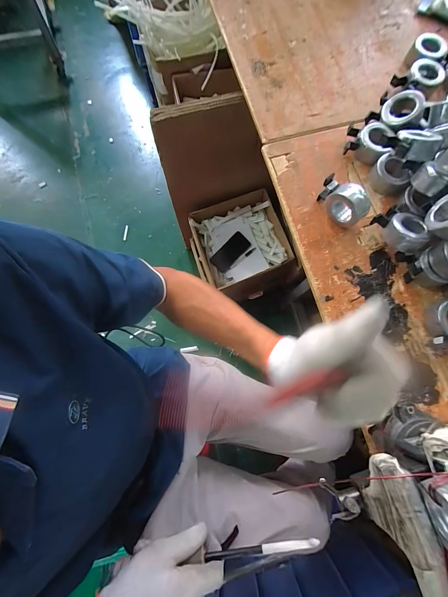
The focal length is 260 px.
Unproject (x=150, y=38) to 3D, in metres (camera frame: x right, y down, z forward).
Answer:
(-0.251, -0.885, 0.882)

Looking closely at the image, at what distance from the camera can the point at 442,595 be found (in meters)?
0.380

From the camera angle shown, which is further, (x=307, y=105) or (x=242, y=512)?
(x=307, y=105)

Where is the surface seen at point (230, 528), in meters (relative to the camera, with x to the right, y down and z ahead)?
(0.011, 0.429, 0.482)

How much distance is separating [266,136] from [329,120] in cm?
15.3

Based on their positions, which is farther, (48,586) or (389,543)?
(389,543)

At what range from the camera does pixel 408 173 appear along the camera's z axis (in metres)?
0.487

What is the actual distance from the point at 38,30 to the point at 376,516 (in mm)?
2316

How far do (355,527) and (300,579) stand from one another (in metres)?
0.234

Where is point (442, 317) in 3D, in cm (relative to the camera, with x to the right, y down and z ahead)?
(37.5, 3.2, 44.4)

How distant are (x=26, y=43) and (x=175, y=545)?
87.46 inches

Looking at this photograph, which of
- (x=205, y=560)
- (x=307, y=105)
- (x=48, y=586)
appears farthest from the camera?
(x=307, y=105)

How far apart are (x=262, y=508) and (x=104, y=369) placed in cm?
44.7

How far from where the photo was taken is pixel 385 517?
301mm

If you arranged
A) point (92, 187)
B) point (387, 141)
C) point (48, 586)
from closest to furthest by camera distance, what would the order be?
point (48, 586)
point (387, 141)
point (92, 187)

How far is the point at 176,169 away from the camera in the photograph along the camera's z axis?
0.808 m

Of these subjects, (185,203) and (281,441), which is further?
(185,203)

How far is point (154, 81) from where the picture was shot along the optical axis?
1017 mm

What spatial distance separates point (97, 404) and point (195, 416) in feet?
0.880

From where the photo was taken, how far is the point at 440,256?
44.0 cm

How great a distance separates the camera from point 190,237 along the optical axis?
1.151 meters

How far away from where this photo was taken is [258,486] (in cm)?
55.4

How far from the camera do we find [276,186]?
0.523 meters
